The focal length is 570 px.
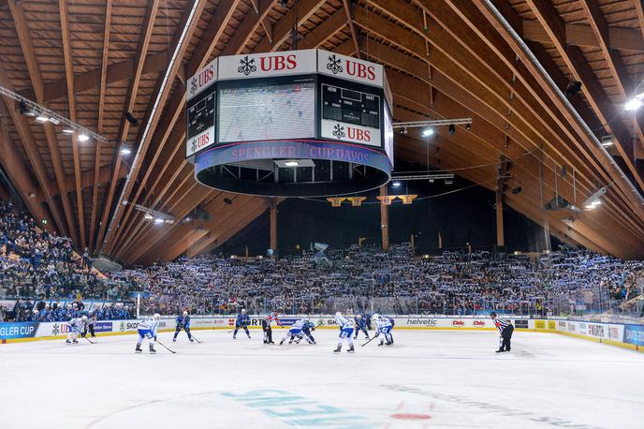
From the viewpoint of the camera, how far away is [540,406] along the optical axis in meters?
8.28

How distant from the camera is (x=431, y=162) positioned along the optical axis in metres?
45.6

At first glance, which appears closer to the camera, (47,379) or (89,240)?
(47,379)

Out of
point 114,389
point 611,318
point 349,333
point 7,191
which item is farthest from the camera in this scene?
point 7,191

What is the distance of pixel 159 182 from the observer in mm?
33906

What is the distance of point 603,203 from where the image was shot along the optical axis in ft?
103

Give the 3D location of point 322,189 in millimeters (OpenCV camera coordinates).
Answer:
(17, -884, 20469)

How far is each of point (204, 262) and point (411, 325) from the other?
20.1 m

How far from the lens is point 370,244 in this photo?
4894cm

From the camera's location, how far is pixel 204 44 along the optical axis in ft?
74.1

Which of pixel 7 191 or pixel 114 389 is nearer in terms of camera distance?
pixel 114 389

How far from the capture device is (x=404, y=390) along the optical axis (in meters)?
9.98

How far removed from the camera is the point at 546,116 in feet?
77.6

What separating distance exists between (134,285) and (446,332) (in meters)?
20.0

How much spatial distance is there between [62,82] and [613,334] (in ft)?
79.6

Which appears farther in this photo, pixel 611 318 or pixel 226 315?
pixel 226 315

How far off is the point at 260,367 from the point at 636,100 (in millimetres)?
11911

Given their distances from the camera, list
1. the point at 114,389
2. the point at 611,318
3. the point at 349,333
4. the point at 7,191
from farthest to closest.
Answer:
the point at 7,191
the point at 611,318
the point at 349,333
the point at 114,389

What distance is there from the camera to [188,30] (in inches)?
748

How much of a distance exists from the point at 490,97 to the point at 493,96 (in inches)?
7.8

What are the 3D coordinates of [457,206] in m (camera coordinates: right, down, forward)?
(11.28, -0.66, 47.91)

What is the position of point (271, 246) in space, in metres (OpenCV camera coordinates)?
(-4.42, 2.85, 50.72)

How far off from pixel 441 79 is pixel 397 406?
20966mm
